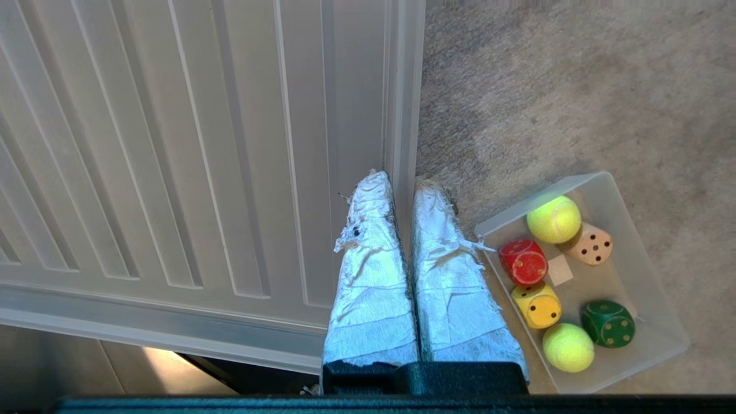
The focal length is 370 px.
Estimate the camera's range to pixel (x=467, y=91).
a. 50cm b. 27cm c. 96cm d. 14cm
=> a
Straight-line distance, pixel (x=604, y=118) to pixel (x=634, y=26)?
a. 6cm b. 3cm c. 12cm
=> c
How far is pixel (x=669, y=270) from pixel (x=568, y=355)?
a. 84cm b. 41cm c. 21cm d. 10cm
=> c
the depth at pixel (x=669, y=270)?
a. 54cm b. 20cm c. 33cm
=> a
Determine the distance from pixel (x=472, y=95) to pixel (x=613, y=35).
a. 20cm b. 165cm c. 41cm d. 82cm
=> a
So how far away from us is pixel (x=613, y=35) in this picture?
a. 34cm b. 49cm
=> b
